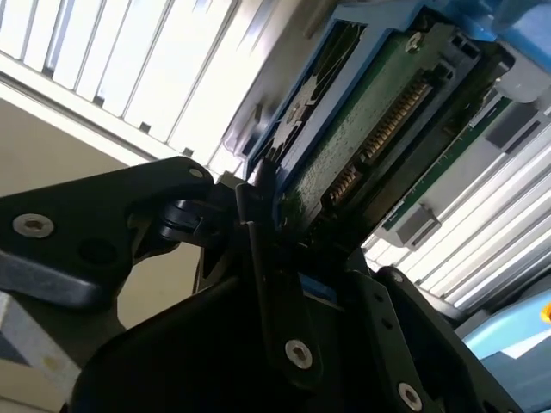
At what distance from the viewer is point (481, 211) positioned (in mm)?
320

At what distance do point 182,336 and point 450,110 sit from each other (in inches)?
3.33

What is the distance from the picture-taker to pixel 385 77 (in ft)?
0.33

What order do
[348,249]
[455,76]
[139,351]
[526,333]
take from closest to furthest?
[139,351] → [455,76] → [348,249] → [526,333]

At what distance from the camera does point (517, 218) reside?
32.3 centimetres

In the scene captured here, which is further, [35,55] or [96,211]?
[35,55]

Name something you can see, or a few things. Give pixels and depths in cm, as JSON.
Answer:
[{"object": "blue bracket", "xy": [387, 19], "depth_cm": 10.6}, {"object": "bright slatted table", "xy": [130, 60], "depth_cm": 26.1}, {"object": "disk", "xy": [362, 129], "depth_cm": 10.2}]

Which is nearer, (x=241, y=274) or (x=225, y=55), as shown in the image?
(x=241, y=274)

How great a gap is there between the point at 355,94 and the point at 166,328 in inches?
3.52

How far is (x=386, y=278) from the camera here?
116mm

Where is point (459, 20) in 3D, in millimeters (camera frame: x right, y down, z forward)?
(49, -49, 89)

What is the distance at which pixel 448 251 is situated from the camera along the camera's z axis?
1.138 ft

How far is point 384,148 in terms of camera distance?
9.7 cm

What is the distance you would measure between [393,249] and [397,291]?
0.820 feet

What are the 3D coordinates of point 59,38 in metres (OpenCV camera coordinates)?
(-0.162, -0.126, 0.255)

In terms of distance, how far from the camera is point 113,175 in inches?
3.61

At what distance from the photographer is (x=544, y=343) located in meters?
0.37

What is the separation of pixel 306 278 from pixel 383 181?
0.04m
